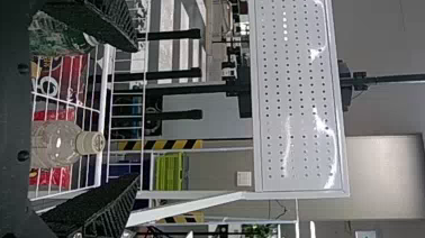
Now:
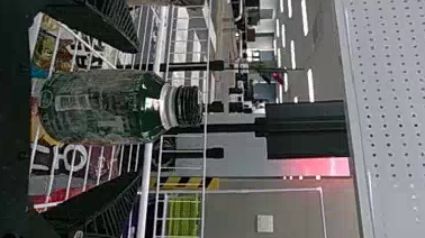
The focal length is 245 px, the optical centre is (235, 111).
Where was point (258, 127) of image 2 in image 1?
[229, 87]
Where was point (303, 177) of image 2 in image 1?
hidden
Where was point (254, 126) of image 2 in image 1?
[226, 86]
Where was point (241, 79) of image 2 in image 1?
[233, 53]
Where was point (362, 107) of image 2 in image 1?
[260, 46]
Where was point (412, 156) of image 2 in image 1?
[292, 80]
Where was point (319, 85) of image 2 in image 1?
hidden
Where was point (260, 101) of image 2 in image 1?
hidden
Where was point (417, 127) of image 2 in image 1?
[299, 59]
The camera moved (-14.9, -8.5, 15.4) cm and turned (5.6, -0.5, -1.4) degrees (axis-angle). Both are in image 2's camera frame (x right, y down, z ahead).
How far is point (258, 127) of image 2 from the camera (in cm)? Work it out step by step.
Same point in image 1: (229, 87)
Lens distortion: small
Corrected for the turn = (229, 87) rotated by (-5.6, 0.5, 1.4) degrees = (231, 111)
Shift in x = 231 − 258 = -27 px
Pixels from centre = 231 − 235 = -4 px
Depth = (focal length × move right − pixels from centre × move ahead) ÷ shift = (245 × (-14.9) − (-4) × 15.4) ÷ (-27) = (-3650.5 − (-61.6)) ÷ (-27) = -3588.9 ÷ (-27) = 132.9 cm
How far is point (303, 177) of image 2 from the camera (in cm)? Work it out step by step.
Same point in image 1: hidden, so can't triangulate
Estimated depth ≈ 197.3 cm
